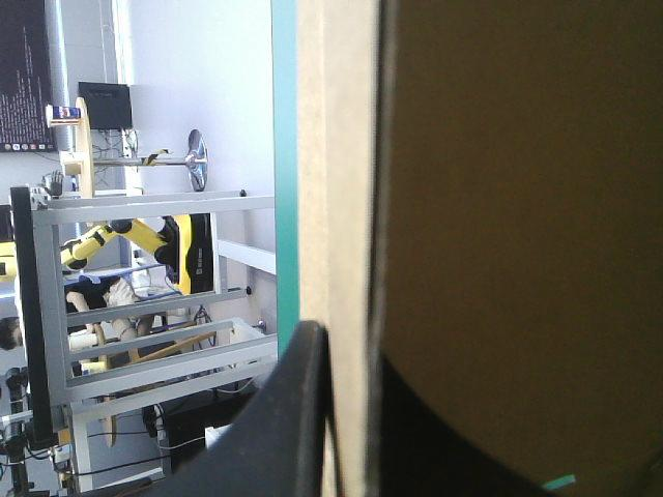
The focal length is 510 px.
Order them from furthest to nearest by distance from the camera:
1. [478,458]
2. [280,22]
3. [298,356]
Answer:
1. [280,22]
2. [298,356]
3. [478,458]

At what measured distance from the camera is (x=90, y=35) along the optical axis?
4064mm

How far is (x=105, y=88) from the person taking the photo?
4.017m

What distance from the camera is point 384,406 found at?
8.0cm

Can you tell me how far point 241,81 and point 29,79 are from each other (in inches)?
90.97

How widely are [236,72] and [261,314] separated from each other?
117.0 cm

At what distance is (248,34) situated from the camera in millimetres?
2351

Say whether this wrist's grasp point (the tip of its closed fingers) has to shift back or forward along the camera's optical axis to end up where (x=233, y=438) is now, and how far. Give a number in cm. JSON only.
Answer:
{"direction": "back", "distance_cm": 4.8}

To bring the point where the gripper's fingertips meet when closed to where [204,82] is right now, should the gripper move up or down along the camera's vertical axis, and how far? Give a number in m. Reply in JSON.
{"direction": "up", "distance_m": 0.808}

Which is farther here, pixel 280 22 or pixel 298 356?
pixel 280 22

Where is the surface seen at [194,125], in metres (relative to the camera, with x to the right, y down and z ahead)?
(-0.786, -0.574, 3.028)

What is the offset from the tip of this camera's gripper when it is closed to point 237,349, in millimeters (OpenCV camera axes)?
(-290, 375, 1526)

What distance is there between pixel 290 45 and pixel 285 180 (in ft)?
0.436

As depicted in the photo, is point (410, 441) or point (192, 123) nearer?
point (410, 441)

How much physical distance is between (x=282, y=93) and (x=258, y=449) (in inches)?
18.80

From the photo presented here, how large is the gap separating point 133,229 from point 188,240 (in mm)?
255

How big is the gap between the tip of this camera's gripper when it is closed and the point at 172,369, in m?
1.457

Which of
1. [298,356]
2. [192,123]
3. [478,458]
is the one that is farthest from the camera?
[192,123]

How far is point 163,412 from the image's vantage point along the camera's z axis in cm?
230.0

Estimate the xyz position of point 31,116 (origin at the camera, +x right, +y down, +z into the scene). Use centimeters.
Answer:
(-220.6, -79.6, 386.0)

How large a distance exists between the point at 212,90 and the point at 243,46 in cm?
43.1

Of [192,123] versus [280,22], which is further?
[192,123]

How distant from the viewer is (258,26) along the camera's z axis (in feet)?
7.456

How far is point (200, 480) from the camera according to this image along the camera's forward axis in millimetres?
62

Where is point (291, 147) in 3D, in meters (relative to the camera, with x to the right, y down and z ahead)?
(-0.036, -0.076, 0.514)

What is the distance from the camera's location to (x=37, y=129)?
152.80 inches

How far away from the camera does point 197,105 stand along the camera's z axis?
9.689ft
